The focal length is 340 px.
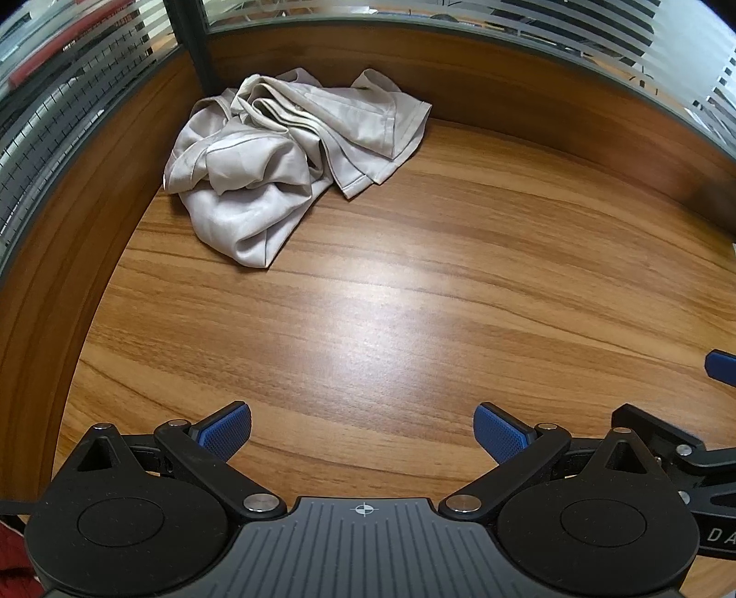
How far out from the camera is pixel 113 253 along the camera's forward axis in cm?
31.5

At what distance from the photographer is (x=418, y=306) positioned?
0.283m

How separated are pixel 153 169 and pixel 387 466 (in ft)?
1.396

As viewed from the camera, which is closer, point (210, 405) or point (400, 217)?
point (210, 405)

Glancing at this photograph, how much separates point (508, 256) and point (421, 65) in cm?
24.3

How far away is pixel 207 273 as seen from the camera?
0.999 feet

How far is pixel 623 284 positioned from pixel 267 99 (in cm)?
42.2

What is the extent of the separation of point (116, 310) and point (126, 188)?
0.147m

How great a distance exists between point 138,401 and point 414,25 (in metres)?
0.465

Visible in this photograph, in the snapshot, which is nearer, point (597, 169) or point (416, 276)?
point (416, 276)

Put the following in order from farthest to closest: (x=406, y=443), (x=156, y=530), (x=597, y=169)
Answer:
(x=597, y=169) > (x=406, y=443) > (x=156, y=530)

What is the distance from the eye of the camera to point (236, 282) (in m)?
0.299

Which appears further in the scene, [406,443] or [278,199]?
[278,199]

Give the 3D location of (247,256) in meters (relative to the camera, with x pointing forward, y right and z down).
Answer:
(0.291, -0.105, -0.057)

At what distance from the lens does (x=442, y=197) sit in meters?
0.329

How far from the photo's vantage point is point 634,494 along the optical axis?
0.051 metres

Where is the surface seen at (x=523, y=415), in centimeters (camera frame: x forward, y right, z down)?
(24.6, 12.4, 7.5)

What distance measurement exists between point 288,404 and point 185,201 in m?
0.245

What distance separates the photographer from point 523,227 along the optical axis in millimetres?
311

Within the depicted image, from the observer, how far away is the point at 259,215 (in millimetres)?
296

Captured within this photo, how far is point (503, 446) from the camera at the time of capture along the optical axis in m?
0.107

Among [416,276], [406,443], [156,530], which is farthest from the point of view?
[416,276]

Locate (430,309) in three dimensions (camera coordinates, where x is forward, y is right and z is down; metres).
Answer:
(0.282, 0.054, -0.009)
